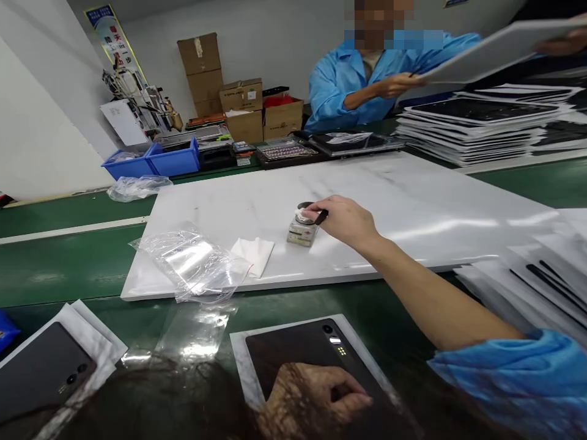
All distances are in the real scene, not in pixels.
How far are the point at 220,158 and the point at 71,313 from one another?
2.860 feet

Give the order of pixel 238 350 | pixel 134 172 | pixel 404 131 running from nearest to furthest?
pixel 238 350, pixel 134 172, pixel 404 131

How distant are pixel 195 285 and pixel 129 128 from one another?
968 mm

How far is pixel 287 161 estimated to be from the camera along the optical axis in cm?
77.8

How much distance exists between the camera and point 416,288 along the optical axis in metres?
0.314

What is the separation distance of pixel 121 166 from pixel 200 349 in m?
0.866

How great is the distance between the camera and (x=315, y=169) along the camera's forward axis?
754 mm

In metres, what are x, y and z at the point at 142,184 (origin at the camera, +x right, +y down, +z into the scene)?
(-0.554, -0.180, 0.593)

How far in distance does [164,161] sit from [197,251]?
60.9 cm

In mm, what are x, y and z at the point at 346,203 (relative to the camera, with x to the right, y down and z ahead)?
(76, -34, 365)

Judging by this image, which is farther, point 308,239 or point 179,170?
point 179,170

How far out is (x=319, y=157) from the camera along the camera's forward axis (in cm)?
79.0

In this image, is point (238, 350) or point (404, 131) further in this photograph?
point (404, 131)

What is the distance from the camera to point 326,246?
48.7 cm

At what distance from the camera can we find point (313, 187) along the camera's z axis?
681 millimetres

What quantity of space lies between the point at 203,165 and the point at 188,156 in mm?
85

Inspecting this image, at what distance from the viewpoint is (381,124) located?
52.11 inches

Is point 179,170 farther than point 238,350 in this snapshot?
Yes

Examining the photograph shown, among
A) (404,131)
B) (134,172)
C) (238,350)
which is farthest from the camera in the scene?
(404,131)

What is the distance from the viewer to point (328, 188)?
0.680 m

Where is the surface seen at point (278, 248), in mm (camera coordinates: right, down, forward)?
(-34, 85, 461)

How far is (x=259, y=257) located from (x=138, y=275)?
0.278m

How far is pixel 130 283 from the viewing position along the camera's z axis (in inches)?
12.90
